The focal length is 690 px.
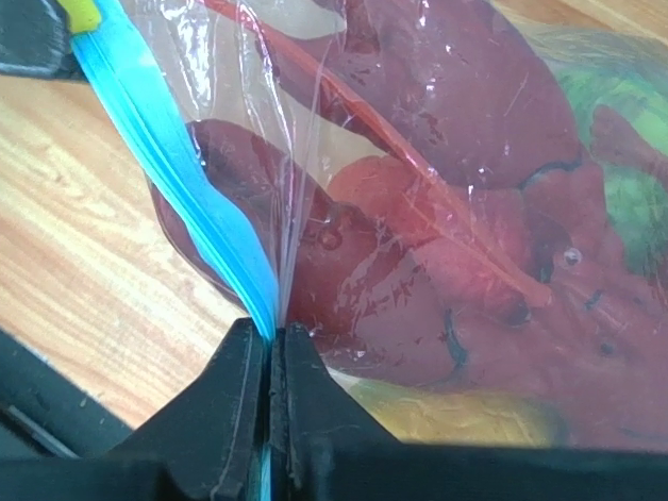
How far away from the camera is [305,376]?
11.1 cm

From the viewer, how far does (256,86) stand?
0.463 feet

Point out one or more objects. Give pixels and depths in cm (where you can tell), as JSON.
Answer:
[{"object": "green leafy ball", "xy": [641, 209]}, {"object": "blue zipper strip", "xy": [152, 143], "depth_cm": 12.7}, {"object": "red lobster", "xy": [488, 247]}]

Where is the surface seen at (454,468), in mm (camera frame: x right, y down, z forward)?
(6, 11, 35)

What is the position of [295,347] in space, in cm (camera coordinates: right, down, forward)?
(-0.7, 1.8, 12.6)

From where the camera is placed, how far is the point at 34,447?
1.088 ft

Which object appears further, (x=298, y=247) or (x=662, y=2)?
(x=662, y=2)

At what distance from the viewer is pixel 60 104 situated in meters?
0.337

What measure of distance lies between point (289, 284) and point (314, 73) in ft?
0.152

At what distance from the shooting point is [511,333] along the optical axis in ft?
0.608

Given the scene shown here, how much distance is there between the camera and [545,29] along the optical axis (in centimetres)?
31.1

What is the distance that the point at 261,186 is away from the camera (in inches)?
5.40

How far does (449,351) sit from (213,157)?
0.257 ft

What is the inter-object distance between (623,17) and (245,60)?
231mm

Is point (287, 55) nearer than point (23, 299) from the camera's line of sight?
Yes

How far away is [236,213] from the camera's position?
13.3 centimetres

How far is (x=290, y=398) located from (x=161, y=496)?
6.1cm

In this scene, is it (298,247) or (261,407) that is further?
(298,247)
